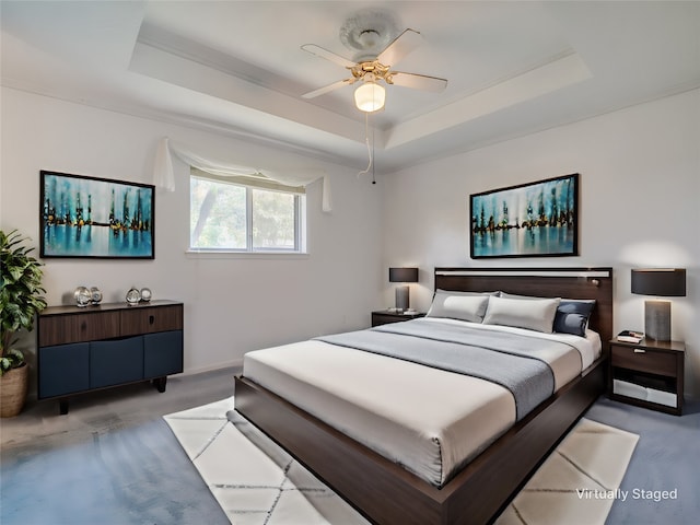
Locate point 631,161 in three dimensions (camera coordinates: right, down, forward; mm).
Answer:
(2665, -957, 3389)

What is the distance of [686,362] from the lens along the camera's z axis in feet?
10.1

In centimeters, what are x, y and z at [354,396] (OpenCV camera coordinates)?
(3, 70, 188)

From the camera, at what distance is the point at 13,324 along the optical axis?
2.65 m

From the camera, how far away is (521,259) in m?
4.14

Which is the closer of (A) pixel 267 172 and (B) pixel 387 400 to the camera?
(B) pixel 387 400

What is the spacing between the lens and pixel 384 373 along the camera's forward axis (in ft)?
7.13

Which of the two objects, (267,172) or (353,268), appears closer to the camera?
(267,172)

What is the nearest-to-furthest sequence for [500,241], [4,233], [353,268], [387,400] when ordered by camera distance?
[387,400] → [4,233] → [500,241] → [353,268]

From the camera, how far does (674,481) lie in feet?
6.46

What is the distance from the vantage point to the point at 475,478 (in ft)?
4.96

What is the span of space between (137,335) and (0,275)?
1029 millimetres

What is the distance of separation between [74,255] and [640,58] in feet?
15.9

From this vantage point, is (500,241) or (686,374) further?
(500,241)

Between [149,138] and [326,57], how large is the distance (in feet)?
7.27

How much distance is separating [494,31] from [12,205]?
4064mm

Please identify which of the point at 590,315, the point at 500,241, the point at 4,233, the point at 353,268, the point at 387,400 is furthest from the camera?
the point at 353,268

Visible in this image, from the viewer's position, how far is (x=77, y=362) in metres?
2.81

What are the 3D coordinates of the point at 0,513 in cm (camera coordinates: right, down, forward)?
(-167, 120, 171)

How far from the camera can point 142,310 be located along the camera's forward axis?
3.17 metres

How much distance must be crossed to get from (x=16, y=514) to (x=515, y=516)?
238 cm

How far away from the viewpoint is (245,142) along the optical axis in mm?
4270

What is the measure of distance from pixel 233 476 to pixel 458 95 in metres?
3.83
